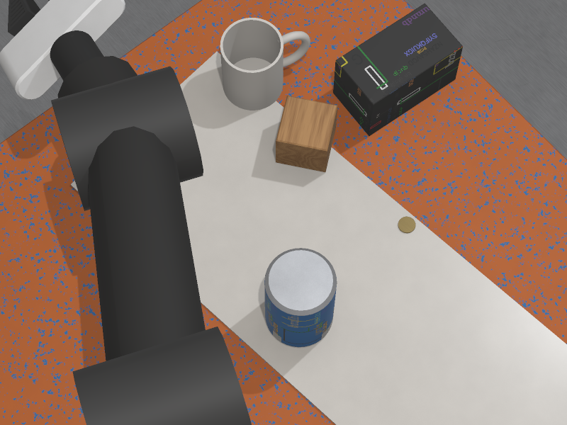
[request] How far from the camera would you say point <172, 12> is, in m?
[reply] 2.59 m
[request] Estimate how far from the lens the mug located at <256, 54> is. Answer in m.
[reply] 1.73 m
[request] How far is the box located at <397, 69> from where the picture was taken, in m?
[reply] 1.65 m
